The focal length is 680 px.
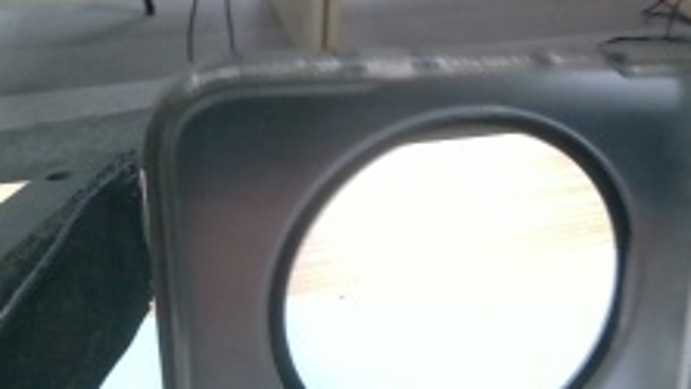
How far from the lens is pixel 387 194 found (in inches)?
12.04

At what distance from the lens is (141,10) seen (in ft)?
5.784

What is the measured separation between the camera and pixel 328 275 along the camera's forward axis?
0.847 feet

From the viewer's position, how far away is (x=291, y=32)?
60.81 inches

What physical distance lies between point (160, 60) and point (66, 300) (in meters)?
1.615

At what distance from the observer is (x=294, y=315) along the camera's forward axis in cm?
24.0

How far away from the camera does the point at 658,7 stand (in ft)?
6.271

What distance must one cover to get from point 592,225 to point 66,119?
1.345m

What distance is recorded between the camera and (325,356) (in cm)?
22.9

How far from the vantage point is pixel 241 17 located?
5.389ft

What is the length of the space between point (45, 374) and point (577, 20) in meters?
1.963

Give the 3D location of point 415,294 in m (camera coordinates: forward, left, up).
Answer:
(0.251, -0.026, -0.036)

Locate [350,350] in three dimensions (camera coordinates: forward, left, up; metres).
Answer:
(0.232, -0.002, -0.051)

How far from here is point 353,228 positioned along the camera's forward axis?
0.283 metres

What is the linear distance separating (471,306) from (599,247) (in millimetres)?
68

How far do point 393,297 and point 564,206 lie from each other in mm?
101

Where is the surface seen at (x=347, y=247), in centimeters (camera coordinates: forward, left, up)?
(27.3, -0.1, -2.0)
